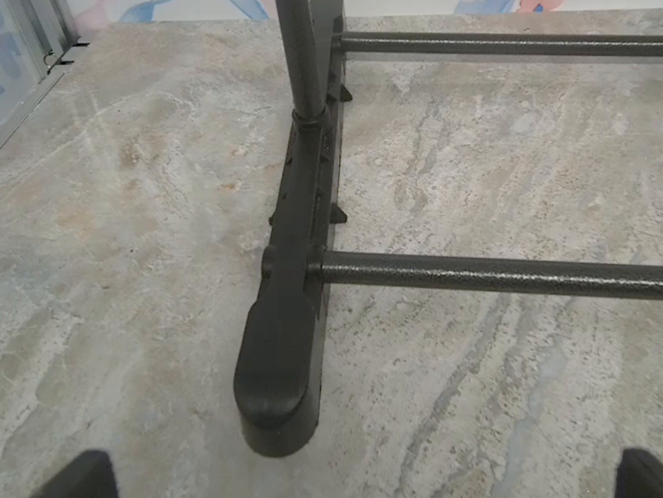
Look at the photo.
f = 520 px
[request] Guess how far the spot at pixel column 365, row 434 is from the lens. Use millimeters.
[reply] I'd estimate 199 millimeters.
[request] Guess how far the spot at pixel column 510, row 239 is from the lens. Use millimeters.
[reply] I'd estimate 247 millimeters.
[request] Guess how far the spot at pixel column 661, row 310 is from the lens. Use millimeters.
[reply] I'd estimate 215 millimeters.
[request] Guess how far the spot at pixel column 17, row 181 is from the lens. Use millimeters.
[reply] I'd estimate 310 millimeters.
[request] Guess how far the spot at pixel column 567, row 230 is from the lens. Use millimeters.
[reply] I'd estimate 247 millimeters.
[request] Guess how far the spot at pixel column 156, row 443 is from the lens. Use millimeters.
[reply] I'd estimate 206 millimeters.
